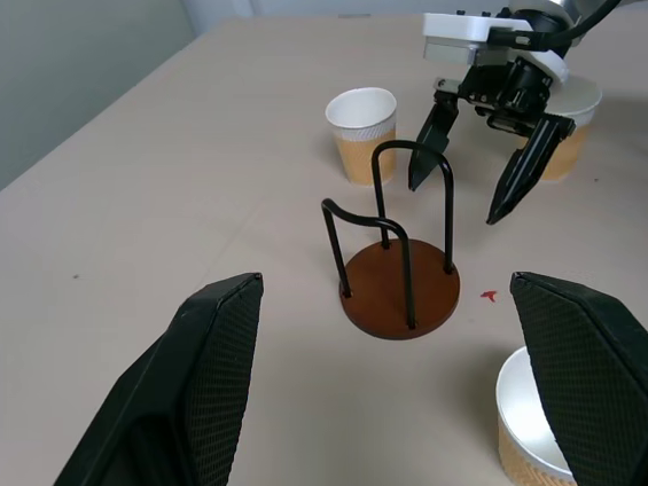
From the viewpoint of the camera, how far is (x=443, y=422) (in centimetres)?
30.3

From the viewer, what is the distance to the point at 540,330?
89 mm

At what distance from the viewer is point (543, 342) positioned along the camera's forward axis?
88 mm

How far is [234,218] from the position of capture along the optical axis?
49.7 cm

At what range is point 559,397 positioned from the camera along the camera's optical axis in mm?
81

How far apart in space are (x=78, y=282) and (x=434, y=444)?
1.277ft

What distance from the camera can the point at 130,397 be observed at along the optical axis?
6.2cm

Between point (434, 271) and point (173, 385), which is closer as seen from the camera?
point (173, 385)

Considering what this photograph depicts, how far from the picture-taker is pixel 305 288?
40.7 cm

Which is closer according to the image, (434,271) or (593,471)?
(593,471)

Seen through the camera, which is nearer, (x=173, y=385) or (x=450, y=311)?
(x=173, y=385)

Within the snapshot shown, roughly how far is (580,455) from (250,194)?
0.473 meters

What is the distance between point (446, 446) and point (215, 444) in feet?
0.863

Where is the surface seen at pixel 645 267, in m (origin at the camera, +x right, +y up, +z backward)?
(0.260, -0.020, -0.353)

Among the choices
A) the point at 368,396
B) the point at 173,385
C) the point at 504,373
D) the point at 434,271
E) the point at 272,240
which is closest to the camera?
the point at 173,385

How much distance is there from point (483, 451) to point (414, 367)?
0.074 m

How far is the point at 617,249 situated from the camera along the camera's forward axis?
370mm

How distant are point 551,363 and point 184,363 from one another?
0.219 feet

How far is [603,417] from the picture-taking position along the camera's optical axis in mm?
67

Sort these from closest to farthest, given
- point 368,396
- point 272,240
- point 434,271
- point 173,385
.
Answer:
point 173,385, point 368,396, point 434,271, point 272,240

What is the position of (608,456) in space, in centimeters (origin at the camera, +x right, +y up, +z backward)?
(4.3, -3.3, -6.6)

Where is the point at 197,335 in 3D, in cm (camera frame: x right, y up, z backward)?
(-2.0, -1.4, -7.1)
